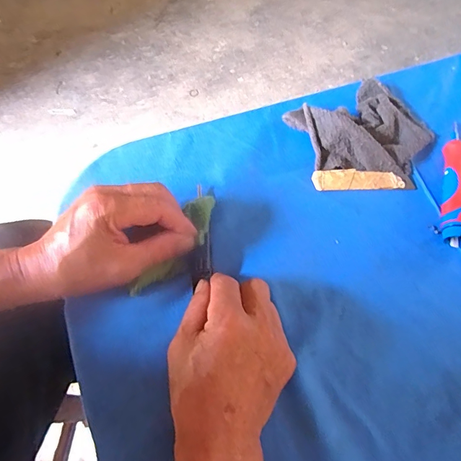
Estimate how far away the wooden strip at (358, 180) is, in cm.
41.6
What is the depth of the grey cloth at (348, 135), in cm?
42.9
